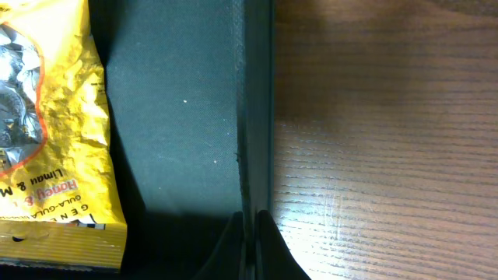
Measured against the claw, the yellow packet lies left.
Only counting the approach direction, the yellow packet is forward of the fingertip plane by 1.9 inches.
